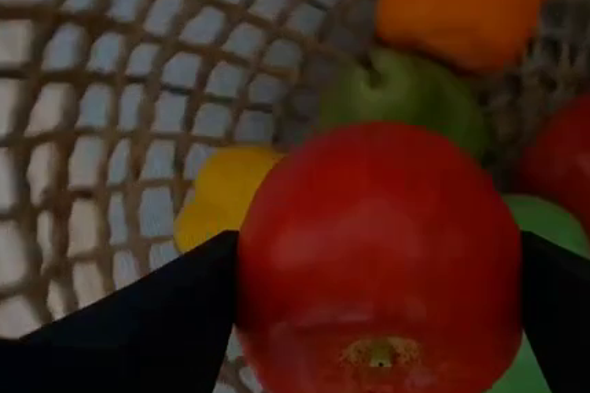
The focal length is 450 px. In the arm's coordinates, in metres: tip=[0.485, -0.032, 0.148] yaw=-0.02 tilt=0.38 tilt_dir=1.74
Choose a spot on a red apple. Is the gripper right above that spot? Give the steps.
Red apple: at (377, 270)
Spot straight below the gripper: (382, 256)
Offset right in the picture: about -0.001 m
Offset up in the picture: about -0.001 m
Picture right, in the arm's axes = (cos(yaw), sin(yaw)) = (cos(-0.02), sin(-0.02)) = (1.000, -0.020)
Picture up, in the arm's axes = (-sin(yaw), cos(yaw)) = (0.020, 1.000)
Move = offset right * picture right + offset up * picture up = -0.001 * (1.000, -0.020) + (-0.001) * (0.020, 1.000) = (-0.001, -0.001) m
Goal = tip + move = (0.485, -0.032) + (-0.001, -0.001) = (0.484, -0.033) m
Distance to move = sqrt((-0.001)^2 + (-0.001)^2) = 0.001 m
Lined up (within 0.02 m)? 0.001 < 0.02, so yes
